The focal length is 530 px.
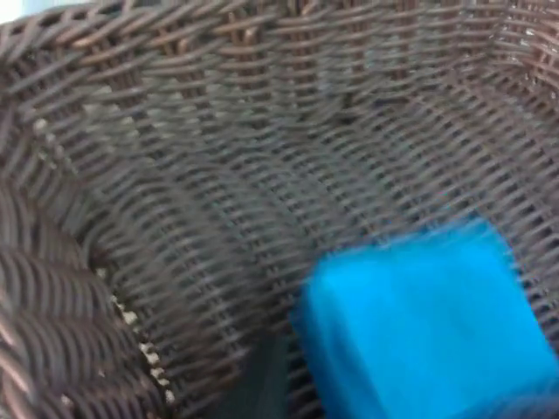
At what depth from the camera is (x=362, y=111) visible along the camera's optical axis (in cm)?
22.8

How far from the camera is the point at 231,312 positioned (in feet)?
0.58

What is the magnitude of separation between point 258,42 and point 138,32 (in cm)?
4.1

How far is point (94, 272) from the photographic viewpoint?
0.18m

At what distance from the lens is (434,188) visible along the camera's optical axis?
212 mm

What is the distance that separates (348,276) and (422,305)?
1.9 centimetres

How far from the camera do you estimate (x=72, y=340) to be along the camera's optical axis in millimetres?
134

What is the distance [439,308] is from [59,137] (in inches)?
4.94

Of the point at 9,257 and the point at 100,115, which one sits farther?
the point at 100,115

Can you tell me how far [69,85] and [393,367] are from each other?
0.12 m

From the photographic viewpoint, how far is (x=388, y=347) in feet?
0.41

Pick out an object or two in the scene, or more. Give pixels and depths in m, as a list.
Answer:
- blue cube [428, 327]: 0.127 m

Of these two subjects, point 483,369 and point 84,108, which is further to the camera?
point 84,108

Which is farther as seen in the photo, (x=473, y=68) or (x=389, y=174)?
(x=473, y=68)

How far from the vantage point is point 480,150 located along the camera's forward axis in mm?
224

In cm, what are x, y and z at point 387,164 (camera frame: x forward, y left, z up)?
(21.6, -4.2, 2.2)

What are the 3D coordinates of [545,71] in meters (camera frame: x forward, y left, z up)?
(0.246, -0.119, 0.067)

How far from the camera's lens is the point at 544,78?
24.6cm
